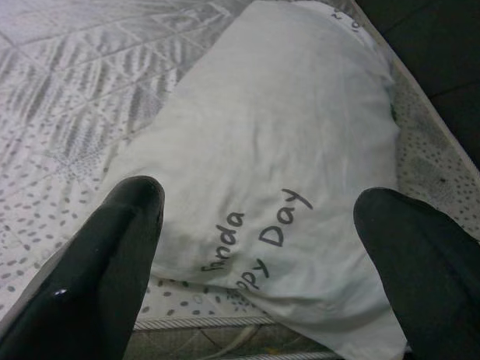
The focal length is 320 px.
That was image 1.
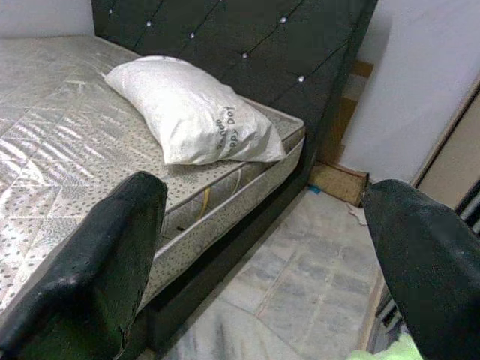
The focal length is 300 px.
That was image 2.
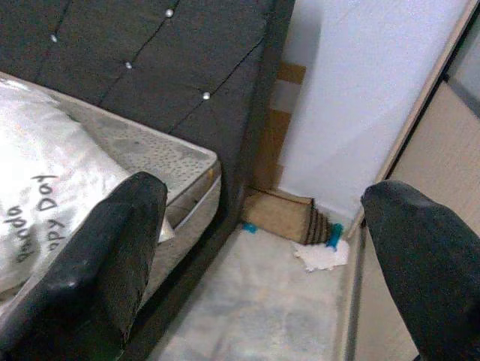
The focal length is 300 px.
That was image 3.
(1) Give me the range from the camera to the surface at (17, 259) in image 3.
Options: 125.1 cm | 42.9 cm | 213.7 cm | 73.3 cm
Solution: 42.9 cm
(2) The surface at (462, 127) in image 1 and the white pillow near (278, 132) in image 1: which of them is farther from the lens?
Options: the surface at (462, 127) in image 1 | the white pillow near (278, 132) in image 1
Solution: the surface at (462, 127) in image 1
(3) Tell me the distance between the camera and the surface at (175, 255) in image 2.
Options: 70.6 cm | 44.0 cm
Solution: 70.6 cm
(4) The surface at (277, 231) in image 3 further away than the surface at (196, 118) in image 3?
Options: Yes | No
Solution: Yes
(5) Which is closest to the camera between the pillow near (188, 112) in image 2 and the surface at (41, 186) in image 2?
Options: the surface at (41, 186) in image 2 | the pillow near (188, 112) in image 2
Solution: the surface at (41, 186) in image 2
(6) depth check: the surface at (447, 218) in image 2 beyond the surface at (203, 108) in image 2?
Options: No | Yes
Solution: No
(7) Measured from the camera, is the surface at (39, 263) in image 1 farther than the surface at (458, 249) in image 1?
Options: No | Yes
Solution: Yes
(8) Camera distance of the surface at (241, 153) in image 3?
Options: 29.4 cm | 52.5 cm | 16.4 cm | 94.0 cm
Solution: 94.0 cm
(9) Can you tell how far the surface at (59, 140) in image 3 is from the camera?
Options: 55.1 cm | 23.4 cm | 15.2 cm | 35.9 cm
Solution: 55.1 cm
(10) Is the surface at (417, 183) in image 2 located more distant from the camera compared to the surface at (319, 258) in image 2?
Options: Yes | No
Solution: Yes
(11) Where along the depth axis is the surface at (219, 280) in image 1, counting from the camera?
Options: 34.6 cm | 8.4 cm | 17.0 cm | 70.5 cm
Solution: 34.6 cm
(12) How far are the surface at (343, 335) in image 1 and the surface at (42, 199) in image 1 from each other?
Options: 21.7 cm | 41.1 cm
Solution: 41.1 cm
